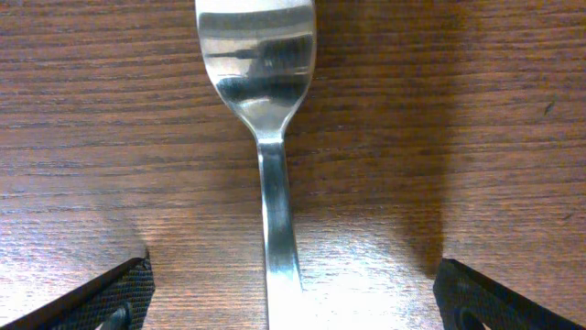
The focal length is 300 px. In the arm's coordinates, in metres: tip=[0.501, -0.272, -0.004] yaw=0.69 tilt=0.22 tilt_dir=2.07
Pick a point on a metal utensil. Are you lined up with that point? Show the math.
Metal utensil: at (257, 32)
Spot straight below the gripper: (289, 268)
Gap right in the image ≈ -0.009 m
Gap up in the image ≈ 0.069 m
Image right, in the arm's axes = (cos(yaw), sin(yaw)) = (cos(0.69), sin(0.69)) = (0.771, 0.637)
Image up, in the arm's axes = (-sin(yaw), cos(yaw)) = (-0.637, 0.771)
Move = gap right × image right + gap up × image up = -0.009 × (0.771, 0.637) + 0.069 × (-0.637, 0.771) = (-0.051, 0.047) m
Goal = tip + move = (0.501, -0.272) + (-0.051, 0.047) = (0.450, -0.225) m
Distance to move = √((-0.051)² + 0.047²) = 0.069 m
Lined up (within 0.02 m)? 0.069 ≥ 0.02, so no
